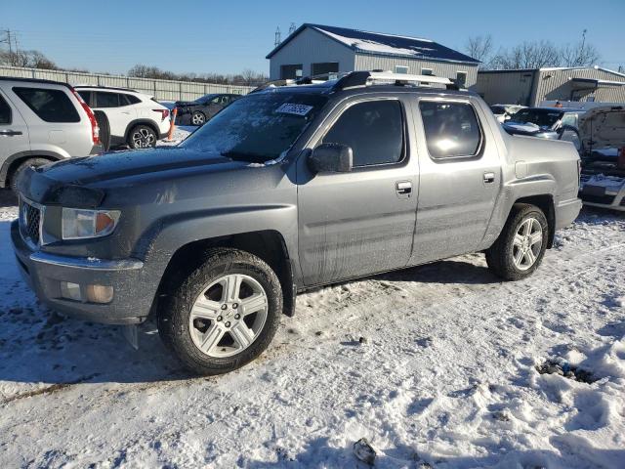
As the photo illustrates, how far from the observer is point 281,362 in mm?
3355

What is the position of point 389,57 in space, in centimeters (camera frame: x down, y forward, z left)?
(-1060, 2972, -458)

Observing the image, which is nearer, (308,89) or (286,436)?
(286,436)

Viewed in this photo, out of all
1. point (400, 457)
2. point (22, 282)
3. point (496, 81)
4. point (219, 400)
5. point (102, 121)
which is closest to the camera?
point (400, 457)

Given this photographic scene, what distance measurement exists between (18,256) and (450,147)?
3346mm

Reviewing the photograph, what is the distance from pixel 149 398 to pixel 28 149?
5.53 m

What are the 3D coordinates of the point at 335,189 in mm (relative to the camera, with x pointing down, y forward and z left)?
(-316, 3457, -160)

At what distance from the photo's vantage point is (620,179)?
813 centimetres

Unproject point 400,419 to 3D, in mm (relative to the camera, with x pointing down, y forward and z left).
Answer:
(1019, 2736, -486)

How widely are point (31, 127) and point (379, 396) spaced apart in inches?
254

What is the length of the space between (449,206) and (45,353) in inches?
127

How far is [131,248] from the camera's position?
9.25 ft

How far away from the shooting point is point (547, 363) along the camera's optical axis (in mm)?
3379

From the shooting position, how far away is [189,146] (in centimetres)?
407

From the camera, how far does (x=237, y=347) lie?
3.24 meters

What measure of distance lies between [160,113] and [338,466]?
41.0 feet

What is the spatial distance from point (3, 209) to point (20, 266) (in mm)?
4556

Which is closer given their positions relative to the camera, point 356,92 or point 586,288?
point 356,92

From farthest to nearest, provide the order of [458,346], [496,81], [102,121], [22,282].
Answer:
[496,81] > [102,121] > [22,282] > [458,346]

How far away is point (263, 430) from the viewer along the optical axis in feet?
8.71

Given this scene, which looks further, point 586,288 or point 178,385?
point 586,288

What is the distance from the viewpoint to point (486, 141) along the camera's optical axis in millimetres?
4500

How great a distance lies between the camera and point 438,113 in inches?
166
